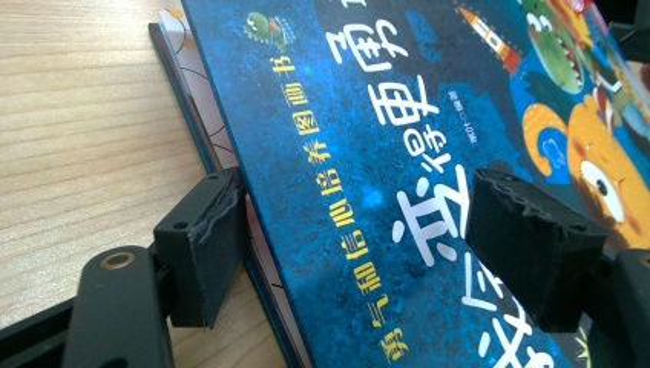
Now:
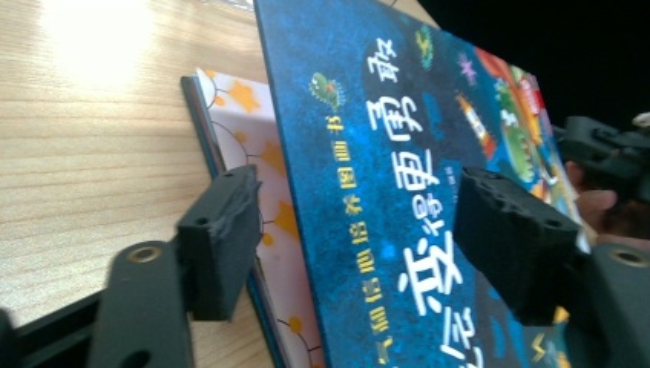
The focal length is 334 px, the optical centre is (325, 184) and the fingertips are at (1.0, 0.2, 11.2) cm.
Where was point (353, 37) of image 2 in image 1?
out of view
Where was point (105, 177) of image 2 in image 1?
[47, 134]
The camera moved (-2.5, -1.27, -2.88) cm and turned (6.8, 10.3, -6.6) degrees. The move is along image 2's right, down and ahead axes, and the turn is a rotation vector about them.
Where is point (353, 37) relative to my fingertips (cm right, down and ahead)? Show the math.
Match in image 1: out of view, so can't triangulate
Depth ≈ 15.0 cm
Right of the camera = (x − centre x) × depth / focal length = (353 − 325) × 15.0 / 334 = 1.3 cm
Down from the camera = (y − centre y) × depth / focal length = (37 − 184) × 15.0 / 334 = -6.6 cm
From the fingertips = (right, down, depth) − fingertips = (1.3, -6.6, 15.0) − (1.0, 0.2, 11.2) = (0.3, -6.8, 3.8) cm
Would the fingertips close on that exact spot? no
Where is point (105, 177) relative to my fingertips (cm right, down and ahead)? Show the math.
Match in image 1: (47, 134)
Lens distortion: small
Without the rotation = (47, 134) rotated by (-6.8, -10.3, 6.6) degrees = (-60, 128)
Shift in x = -60 − 105 = -165 px
Pixels from centre = -60 − 325 = -385 px
Depth = (focal length × move right − pixels from centre × move ahead) / shift = (334 × (-2.5) − (-385) × (-2.88)) / (-165) = (-835 − 1108.8) / (-165) = -1943.8 / (-165) = 11.8 cm
Right of the camera = (x − centre x) × depth / focal length = (105 − 325) × 11.8 / 334 = -7.8 cm
Down from the camera = (y − centre y) × depth / focal length = (177 − 184) × 11.8 / 334 = -0.2 cm
From the fingertips = (right, down, depth) − fingertips = (-7.8, -0.2, 11.8) − (1.0, 0.2, 11.2) = (-8.8, -0.4, 0.6) cm
Would the fingertips close on that exact spot? no
